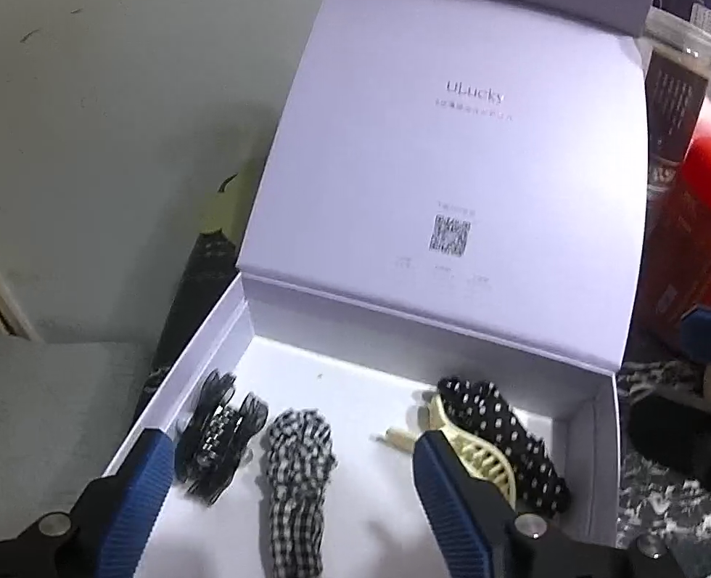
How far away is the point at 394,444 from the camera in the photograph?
239 millimetres

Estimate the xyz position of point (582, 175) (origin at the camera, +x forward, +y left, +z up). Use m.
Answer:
(0.226, -0.131, 0.065)

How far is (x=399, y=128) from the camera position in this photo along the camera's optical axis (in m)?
0.245

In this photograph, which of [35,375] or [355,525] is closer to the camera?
[355,525]

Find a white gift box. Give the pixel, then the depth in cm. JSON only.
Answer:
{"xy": [603, 430], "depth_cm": 20.3}

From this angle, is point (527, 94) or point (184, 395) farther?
point (527, 94)

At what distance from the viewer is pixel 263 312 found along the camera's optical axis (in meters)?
0.266

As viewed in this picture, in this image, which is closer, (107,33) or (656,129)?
(656,129)

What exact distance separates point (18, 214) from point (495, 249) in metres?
0.605

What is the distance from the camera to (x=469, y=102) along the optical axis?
9.49 inches

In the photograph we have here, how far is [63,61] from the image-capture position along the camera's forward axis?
1.159ft

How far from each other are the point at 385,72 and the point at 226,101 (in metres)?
0.221

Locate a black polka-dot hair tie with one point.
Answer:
[511, 438]

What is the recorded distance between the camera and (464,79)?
0.800 feet

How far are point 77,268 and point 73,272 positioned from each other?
0.055 feet

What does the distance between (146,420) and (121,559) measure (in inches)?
5.10

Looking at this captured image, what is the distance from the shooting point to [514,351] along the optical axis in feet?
0.733

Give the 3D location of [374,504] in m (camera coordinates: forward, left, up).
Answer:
(0.214, -0.013, -0.112)

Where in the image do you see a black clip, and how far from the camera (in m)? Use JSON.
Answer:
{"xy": [215, 438], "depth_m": 0.204}

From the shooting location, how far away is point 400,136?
244 millimetres

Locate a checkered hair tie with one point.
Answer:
[297, 489]
